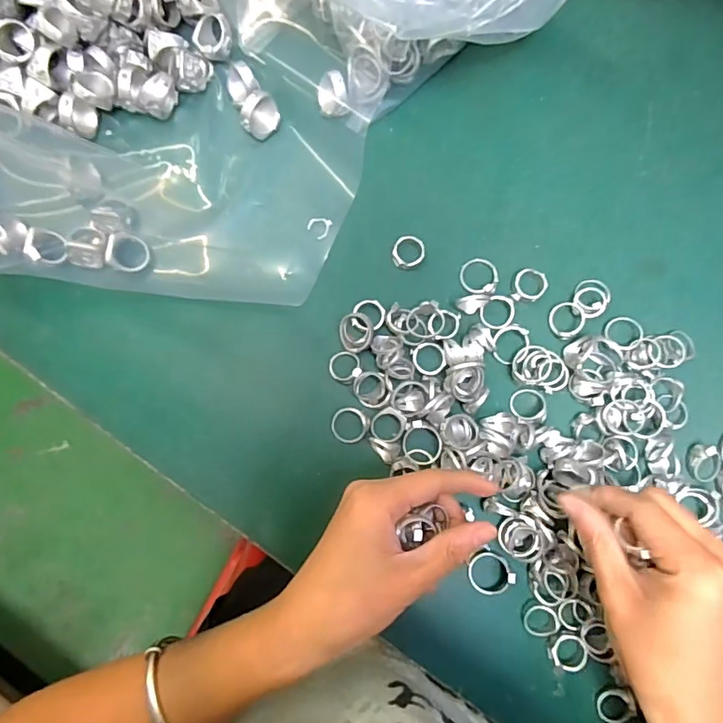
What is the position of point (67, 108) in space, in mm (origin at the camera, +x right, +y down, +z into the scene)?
(-187, -160, 323)

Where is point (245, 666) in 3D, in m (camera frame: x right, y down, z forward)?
(-0.056, 0.147, 0.245)

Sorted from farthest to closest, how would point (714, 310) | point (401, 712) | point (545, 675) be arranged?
1. point (714, 310)
2. point (545, 675)
3. point (401, 712)

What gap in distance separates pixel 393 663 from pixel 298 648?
0.103 meters

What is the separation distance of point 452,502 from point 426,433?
5.7cm

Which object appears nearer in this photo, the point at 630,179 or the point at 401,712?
the point at 401,712

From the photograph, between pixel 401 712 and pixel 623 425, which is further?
pixel 623 425

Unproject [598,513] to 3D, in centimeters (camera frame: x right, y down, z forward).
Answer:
(12.5, 8.0, 26.8)

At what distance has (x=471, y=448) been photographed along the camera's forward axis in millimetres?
314

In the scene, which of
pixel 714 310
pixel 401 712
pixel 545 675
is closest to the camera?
pixel 401 712

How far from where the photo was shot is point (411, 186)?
354 mm

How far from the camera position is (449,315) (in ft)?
1.114

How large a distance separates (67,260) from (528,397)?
0.316 metres

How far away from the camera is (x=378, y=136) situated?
35.6 cm

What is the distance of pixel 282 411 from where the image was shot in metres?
0.338

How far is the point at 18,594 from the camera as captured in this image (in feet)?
3.232

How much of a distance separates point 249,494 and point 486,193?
0.263 metres

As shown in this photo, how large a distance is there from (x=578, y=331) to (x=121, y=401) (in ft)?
1.008

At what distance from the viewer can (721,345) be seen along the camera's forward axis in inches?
13.97

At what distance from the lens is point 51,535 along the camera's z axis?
0.993 m

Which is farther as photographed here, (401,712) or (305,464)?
(305,464)

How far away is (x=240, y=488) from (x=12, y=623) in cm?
97.8

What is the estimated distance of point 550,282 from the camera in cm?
35.2
